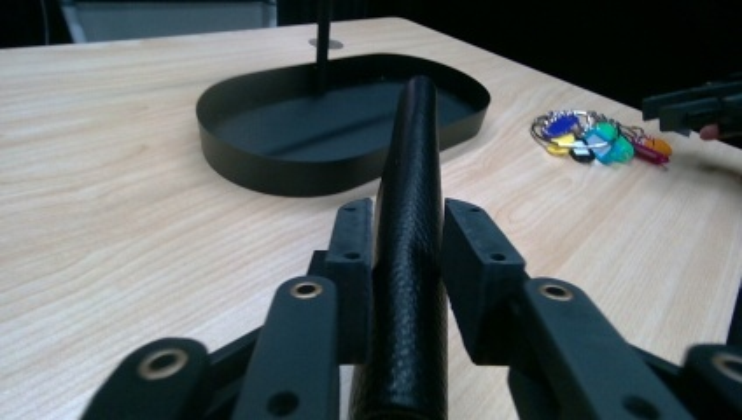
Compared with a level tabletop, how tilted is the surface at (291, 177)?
89°.
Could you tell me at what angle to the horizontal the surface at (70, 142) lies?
0°.
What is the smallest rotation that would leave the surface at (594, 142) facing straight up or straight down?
29°.
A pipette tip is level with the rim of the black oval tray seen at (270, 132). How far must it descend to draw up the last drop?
29 mm.
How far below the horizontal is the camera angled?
39°.
